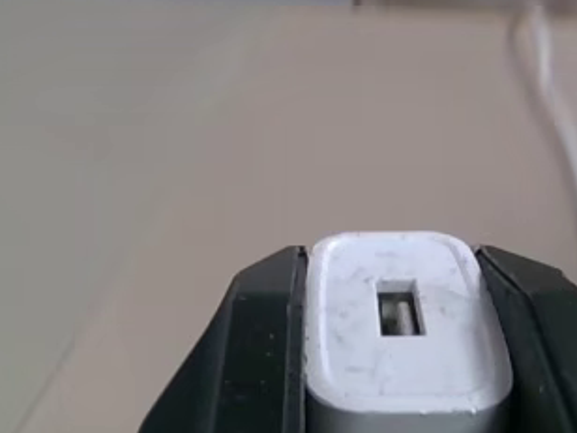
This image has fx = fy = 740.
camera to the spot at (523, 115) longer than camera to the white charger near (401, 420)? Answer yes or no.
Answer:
Yes
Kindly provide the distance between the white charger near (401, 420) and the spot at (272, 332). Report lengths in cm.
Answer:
1.5 cm
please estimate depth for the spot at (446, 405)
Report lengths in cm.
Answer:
7.1 cm
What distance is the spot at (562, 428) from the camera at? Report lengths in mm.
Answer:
62 mm
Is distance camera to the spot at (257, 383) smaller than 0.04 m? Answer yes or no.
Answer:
No
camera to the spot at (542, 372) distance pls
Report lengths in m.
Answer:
0.068 m
